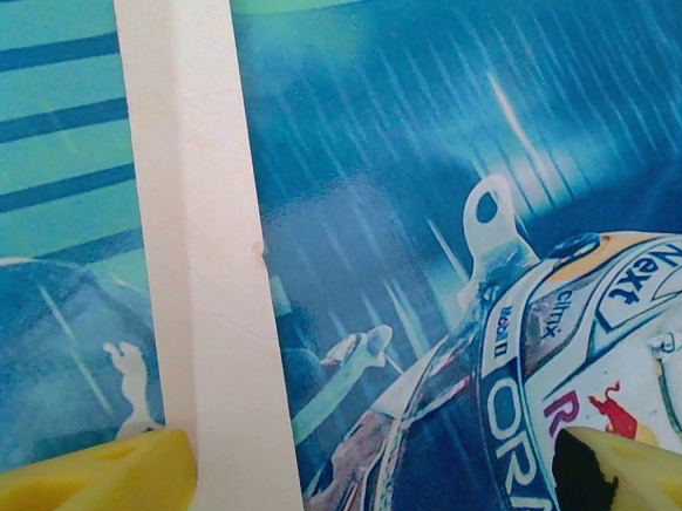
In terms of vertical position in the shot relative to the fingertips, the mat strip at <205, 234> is further up.
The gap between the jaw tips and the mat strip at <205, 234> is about 5.8 centimeters.
